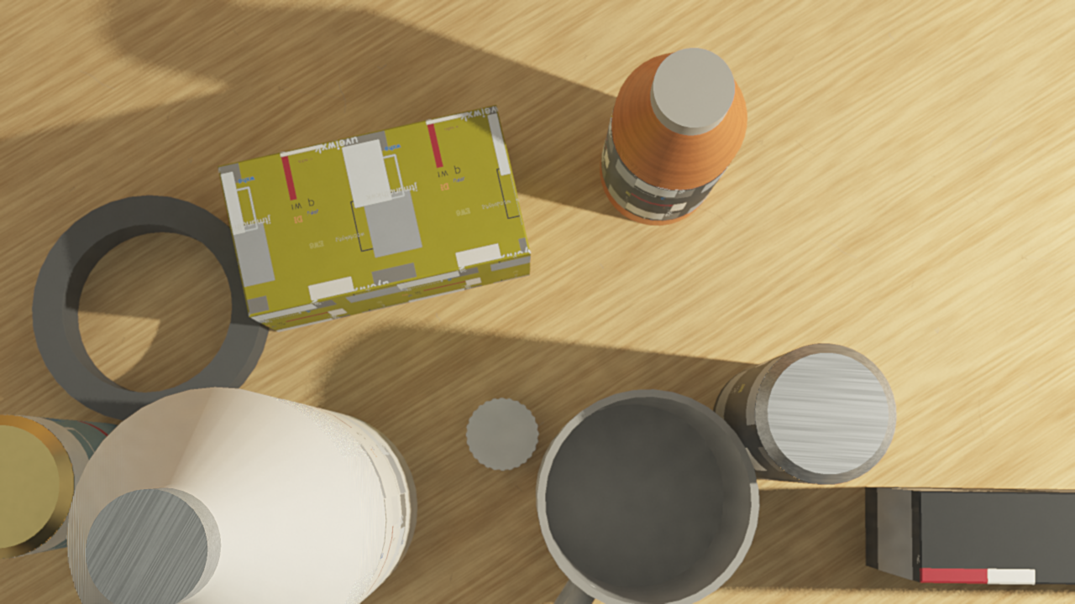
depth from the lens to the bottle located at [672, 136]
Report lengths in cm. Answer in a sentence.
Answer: The bottle located at [672, 136] sits about 55.2 cm away.
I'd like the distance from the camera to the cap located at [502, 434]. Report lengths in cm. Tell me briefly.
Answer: Approximately 65.4 cm.
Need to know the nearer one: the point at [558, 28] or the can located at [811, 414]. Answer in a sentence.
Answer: The closer one is the can located at [811, 414].
